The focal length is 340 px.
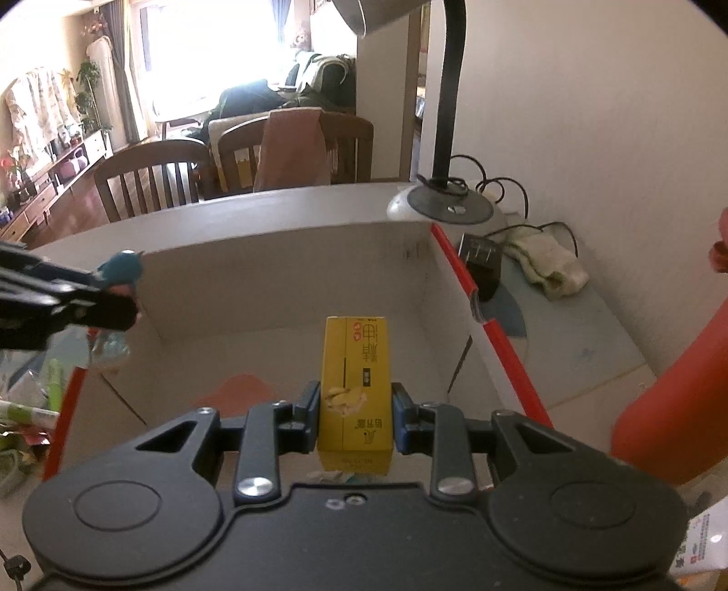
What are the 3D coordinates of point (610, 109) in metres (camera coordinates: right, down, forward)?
(0.354, -0.282, 0.312)

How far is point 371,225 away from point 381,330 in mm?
147

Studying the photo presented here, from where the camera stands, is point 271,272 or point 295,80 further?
point 295,80

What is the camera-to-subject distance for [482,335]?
20.1 centimetres

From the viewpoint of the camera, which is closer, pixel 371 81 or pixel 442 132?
pixel 442 132

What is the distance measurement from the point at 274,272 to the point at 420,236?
129 millimetres

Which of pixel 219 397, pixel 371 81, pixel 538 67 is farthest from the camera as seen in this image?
pixel 371 81

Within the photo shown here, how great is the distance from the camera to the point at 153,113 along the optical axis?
11.215ft

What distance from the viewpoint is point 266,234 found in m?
0.26

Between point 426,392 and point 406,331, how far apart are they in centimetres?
6.8

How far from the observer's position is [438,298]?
277mm

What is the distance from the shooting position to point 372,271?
0.30 m

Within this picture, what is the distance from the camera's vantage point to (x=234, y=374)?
28.8 cm

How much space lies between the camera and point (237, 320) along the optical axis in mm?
312

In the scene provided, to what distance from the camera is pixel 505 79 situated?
20.36 inches

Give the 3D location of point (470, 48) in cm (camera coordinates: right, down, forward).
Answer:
(26.2, -61.1, 58.2)

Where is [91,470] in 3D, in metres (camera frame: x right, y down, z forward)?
(-0.056, 0.033, 0.049)

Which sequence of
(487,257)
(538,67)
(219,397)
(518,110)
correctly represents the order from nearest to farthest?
(219,397) → (487,257) → (538,67) → (518,110)

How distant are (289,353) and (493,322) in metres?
0.19

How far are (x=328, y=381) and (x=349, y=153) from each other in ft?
3.15

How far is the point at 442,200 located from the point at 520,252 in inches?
5.30

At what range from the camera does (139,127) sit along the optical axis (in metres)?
3.41
